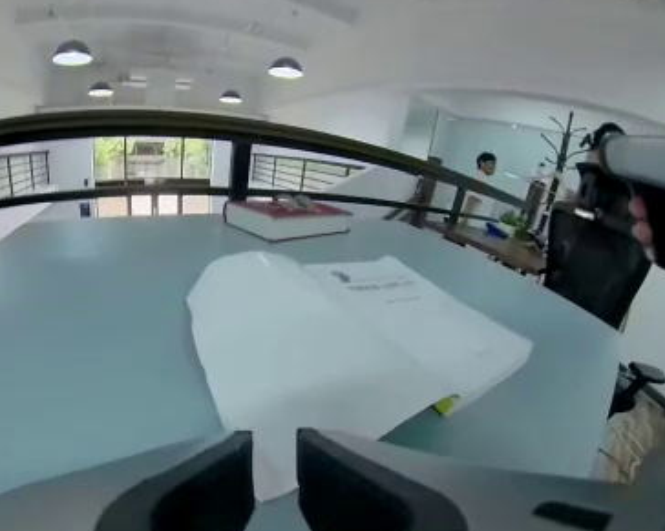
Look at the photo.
### Depth-wise, which is further back, point [163, 385] or point [364, 57]?
point [364, 57]

### How far back from the lens is point [357, 55]? Use inches.
170.0

### What distance separates point [338, 214] from point [380, 57]? Use inches.
183.8

